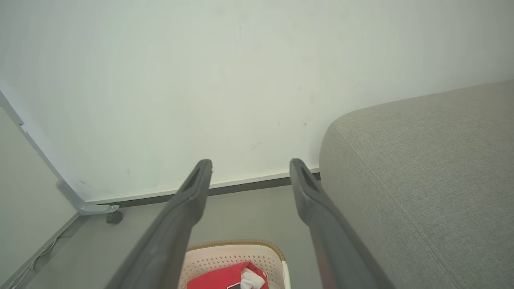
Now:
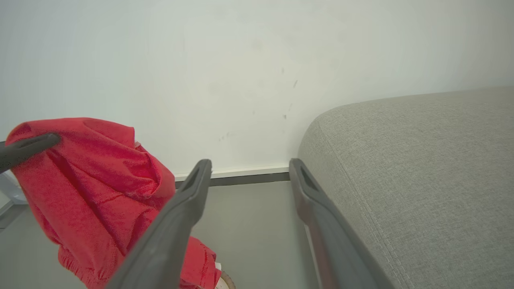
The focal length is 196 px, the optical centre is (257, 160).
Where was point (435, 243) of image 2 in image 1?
[418, 185]
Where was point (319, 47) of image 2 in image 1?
[329, 69]
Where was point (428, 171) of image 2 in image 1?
[414, 146]
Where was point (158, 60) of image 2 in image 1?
[205, 91]
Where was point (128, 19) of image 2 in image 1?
[184, 63]
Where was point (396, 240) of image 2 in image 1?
[394, 189]
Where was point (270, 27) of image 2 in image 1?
[289, 59]
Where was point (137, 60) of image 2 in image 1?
[189, 93]
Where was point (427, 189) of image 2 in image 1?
[412, 156]
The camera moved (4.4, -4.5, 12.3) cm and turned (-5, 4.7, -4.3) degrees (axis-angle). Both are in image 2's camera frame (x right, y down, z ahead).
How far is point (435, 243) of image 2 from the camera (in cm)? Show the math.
Match in image 1: (418, 185)
Lens distortion: too large to triangulate
Depth: about 16.2 cm
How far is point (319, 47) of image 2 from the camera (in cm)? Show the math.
Match in image 1: (329, 69)
Lens distortion: small
Corrected for the turn = (329, 69) rotated by (5, -4.7, 4.3) degrees = (321, 56)
Parallax in y = 56 - 47 = 9 px, too small to triangulate
Depth: about 44.8 cm
